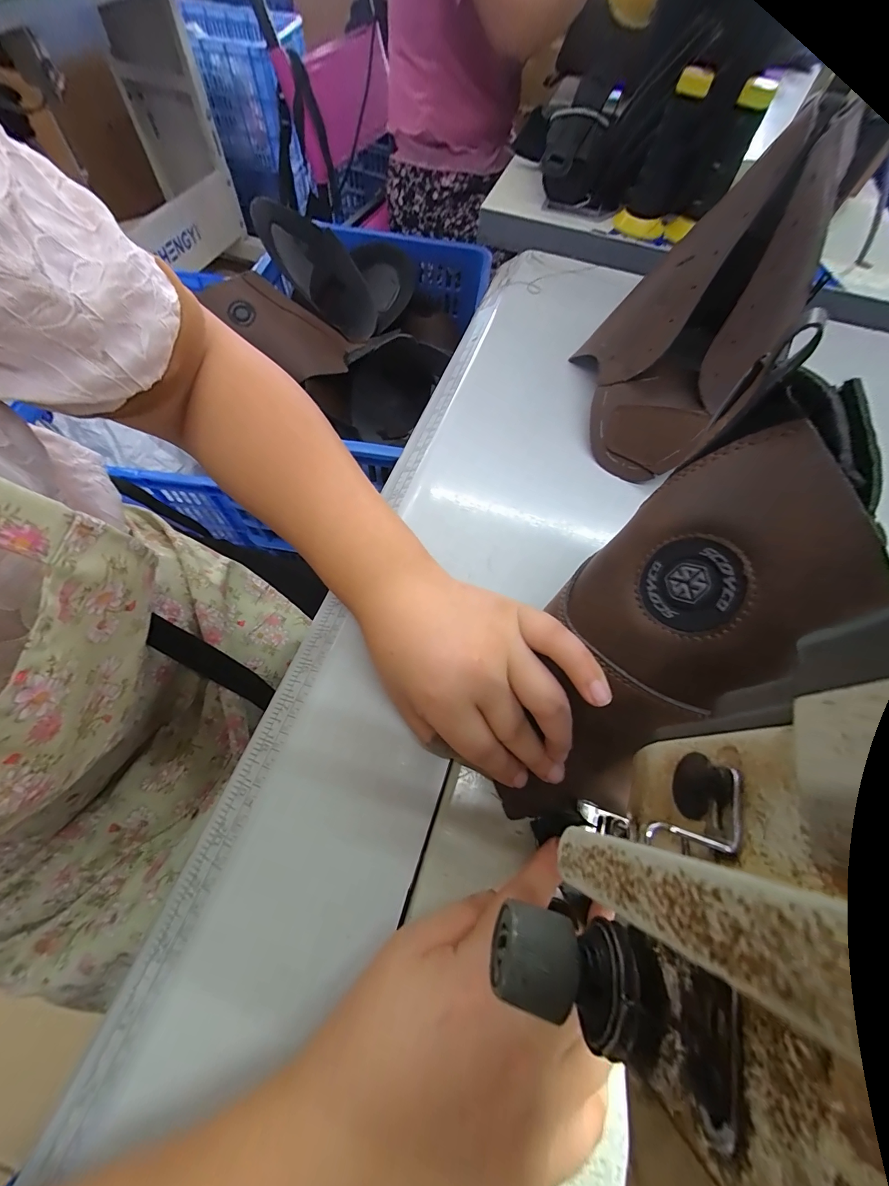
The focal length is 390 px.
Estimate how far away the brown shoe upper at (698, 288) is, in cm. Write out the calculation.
Opposite edges: (855, 149), (590, 442)
Physical span ≈ 32.1 cm
Span in the image = sqrt((855 - 590)^2 + (442 - 149)^2) = 395 px
Distance from the camera = focal length * physical span / span in the image = 390 * 32.1 / 395 = 31.7 cm
